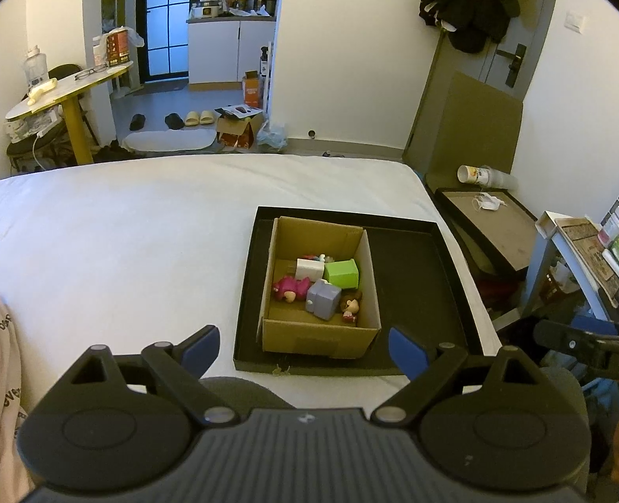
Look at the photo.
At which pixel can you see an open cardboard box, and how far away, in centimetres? x=321, y=334, 35.0 cm
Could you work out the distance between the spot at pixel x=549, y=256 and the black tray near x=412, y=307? Roughly 30.4 cm
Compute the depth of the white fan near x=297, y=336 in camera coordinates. I don't see a white fan.
